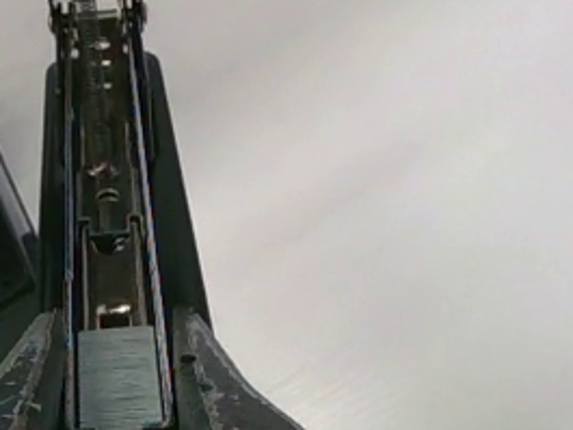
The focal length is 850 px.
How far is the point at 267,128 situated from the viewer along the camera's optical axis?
0.53 metres

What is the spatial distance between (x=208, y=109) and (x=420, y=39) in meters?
0.14

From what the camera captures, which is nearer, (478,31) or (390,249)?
(390,249)

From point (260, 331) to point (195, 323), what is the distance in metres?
0.30

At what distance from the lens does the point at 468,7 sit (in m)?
0.54

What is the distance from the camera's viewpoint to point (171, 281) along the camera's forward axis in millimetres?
147

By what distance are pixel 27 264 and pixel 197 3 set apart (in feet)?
0.80

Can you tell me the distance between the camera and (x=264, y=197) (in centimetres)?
49.2

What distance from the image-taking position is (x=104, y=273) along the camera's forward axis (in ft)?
0.46

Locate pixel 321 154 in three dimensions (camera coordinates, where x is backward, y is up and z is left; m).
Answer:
(-0.501, 0.035, -0.018)

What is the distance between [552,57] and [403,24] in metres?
0.10

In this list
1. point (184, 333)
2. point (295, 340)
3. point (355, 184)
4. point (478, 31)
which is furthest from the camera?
point (478, 31)

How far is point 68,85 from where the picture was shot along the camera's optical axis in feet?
0.52

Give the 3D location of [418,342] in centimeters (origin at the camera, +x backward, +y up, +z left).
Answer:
(-41.2, -6.0, -6.0)

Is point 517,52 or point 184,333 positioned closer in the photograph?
point 184,333

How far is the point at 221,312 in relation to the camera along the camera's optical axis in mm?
451

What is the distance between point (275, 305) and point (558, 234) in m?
0.14

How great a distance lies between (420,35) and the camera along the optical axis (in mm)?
540

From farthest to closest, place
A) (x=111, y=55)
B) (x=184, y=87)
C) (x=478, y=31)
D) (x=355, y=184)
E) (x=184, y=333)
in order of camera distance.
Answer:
1. (x=184, y=87)
2. (x=478, y=31)
3. (x=355, y=184)
4. (x=111, y=55)
5. (x=184, y=333)

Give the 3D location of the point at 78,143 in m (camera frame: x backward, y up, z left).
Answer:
(-0.153, 0.013, 0.038)

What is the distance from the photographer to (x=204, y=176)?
51.6 centimetres

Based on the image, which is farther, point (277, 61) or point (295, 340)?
point (277, 61)

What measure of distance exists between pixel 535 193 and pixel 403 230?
0.217 ft
